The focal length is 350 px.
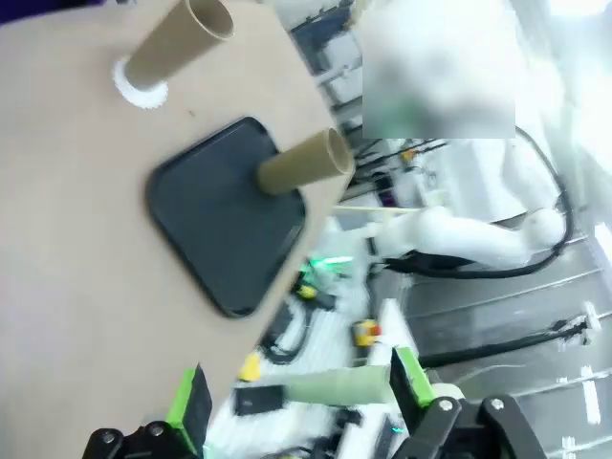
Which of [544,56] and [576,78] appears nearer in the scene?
[576,78]

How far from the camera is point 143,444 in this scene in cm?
8.0

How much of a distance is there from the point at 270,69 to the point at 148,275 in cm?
55.1

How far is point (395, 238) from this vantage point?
3.122ft

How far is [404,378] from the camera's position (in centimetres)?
10.4

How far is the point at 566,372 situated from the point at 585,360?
210mm

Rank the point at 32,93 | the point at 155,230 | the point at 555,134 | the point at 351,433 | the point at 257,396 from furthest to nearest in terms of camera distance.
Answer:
the point at 555,134 → the point at 351,433 → the point at 257,396 → the point at 155,230 → the point at 32,93

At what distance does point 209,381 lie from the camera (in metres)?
0.433

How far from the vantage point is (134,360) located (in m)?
0.346

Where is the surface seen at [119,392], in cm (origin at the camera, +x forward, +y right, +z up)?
(31.7, -20.5, -17.6)

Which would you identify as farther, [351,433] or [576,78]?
[576,78]

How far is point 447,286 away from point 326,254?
3.078 m

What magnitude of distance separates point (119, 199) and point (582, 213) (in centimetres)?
446.7

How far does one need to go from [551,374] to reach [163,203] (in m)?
3.034

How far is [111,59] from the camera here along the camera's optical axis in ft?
1.237

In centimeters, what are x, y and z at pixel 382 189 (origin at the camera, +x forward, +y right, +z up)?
(264.4, 61.6, 34.2)

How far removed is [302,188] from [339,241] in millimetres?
324

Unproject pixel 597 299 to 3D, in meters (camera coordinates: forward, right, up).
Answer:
(2.534, 2.954, -0.668)

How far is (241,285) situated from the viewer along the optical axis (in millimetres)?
524

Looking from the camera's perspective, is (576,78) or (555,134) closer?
(576,78)

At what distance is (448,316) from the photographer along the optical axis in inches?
132.99

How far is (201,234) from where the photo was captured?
474mm

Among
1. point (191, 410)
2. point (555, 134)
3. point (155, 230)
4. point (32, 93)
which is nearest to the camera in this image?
point (191, 410)
